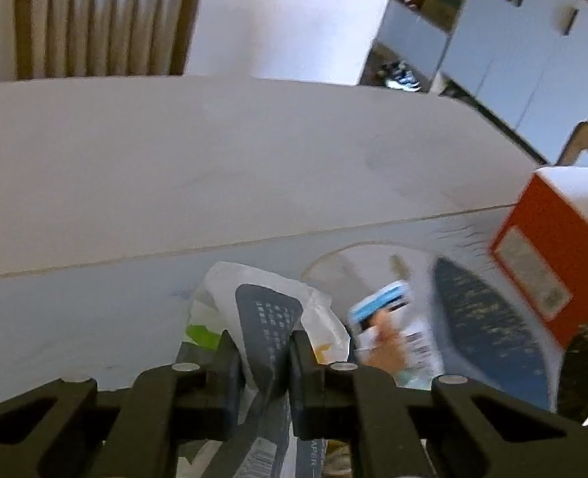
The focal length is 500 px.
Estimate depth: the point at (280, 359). It's about 13.8 centimetres away.
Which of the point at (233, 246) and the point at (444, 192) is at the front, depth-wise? Closer: the point at (233, 246)
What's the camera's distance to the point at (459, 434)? I'd say 7.7 centimetres.
